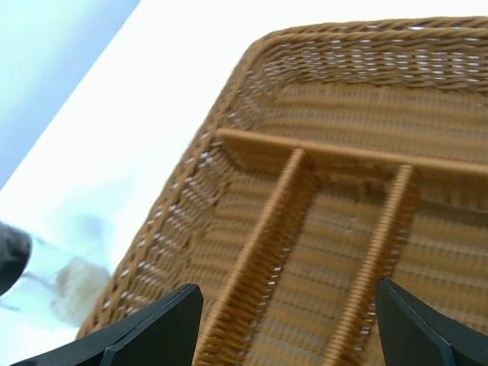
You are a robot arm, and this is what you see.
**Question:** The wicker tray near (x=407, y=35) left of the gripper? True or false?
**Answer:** false

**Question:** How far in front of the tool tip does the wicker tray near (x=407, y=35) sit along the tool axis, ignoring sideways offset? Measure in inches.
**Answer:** 9.4

